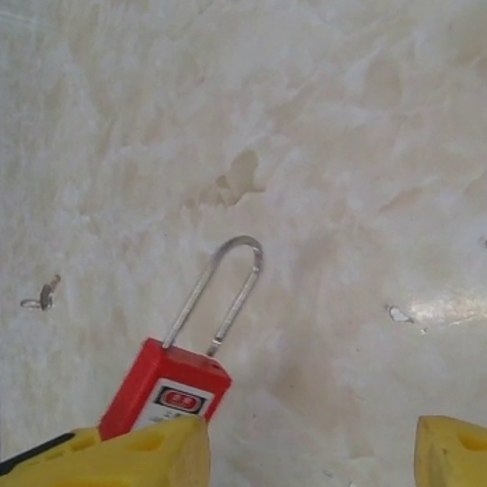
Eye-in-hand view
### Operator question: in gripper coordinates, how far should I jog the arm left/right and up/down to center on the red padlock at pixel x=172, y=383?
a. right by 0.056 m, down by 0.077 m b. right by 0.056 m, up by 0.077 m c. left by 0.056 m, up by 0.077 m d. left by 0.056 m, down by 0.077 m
d.

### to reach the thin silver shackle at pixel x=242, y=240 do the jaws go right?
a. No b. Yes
a.

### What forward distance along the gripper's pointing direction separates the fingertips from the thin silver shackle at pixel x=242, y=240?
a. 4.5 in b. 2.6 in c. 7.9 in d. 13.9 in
c.

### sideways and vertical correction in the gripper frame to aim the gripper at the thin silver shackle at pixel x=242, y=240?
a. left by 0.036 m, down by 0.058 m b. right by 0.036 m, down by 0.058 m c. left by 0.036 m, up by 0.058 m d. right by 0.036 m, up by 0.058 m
a.

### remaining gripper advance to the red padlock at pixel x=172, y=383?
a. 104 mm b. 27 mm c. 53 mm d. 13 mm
a.

